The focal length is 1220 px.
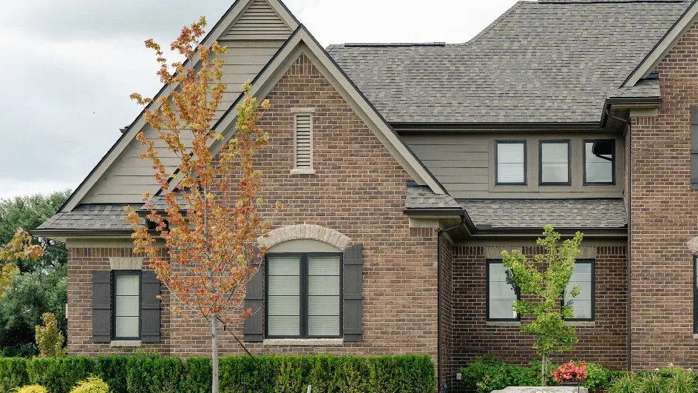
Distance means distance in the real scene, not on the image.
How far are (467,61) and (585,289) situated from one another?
6891 mm

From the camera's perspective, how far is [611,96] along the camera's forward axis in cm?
2542

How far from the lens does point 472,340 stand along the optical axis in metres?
27.6

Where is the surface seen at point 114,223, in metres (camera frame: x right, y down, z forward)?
(-4.99, 0.57, 26.98)

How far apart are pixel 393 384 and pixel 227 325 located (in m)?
3.58

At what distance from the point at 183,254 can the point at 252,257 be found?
548cm

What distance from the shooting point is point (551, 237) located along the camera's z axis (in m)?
25.1

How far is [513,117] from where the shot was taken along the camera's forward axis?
28271 millimetres

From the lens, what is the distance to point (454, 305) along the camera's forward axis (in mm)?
27714

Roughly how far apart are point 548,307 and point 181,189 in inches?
301

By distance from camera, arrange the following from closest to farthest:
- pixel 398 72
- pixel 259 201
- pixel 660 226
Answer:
pixel 259 201 → pixel 660 226 → pixel 398 72

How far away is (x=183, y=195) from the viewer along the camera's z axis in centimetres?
2033

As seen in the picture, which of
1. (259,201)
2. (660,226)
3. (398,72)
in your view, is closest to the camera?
(259,201)

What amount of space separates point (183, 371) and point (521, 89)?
34.5 ft

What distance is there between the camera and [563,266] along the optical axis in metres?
24.6

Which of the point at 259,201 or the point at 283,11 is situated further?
the point at 283,11

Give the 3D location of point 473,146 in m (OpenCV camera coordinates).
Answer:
(2.95, -1.17, 28.89)

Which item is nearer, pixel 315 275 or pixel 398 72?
pixel 315 275

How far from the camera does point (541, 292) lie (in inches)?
973

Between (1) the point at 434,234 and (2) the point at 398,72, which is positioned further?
(2) the point at 398,72

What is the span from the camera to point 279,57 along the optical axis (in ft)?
81.4

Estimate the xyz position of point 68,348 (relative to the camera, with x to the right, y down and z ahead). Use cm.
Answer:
(-597, 325, 2727)

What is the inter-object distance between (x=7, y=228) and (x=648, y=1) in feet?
90.8
